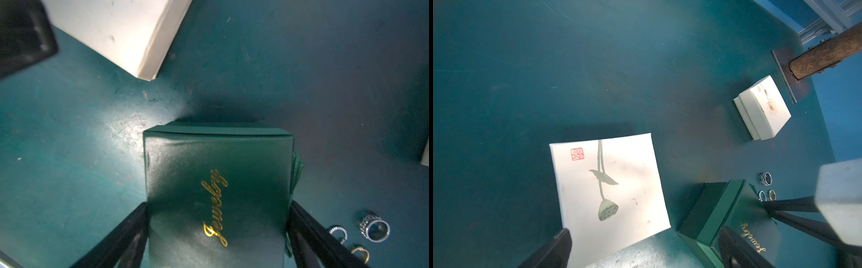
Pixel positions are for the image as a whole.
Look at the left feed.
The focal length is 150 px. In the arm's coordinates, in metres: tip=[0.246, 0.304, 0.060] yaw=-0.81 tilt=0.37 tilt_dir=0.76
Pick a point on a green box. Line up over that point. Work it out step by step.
Green box: at (208, 150)
Where the gripper would land: (221, 216)
Error right in the picture ≈ -0.008 m
Error up in the picture ≈ 0.041 m
Picture right, in the arm's axes = (cos(yaw), sin(yaw)) = (cos(-0.81), sin(-0.81)) = (0.689, -0.724)
Picture up, in the arm's axes = (-sin(yaw), cos(yaw)) = (0.724, 0.689)
Move = error right * picture right + error up * picture up = -0.008 * (0.689, -0.724) + 0.041 * (0.724, 0.689) = (0.024, 0.034) m
New position = tip + move = (0.246, 0.304) + (0.024, 0.034) = (0.270, 0.338) m
Distance to move = sqrt(0.024^2 + 0.034^2) = 0.042 m
Lined up already (within 0.02 m)? 0.042 >= 0.02, so no
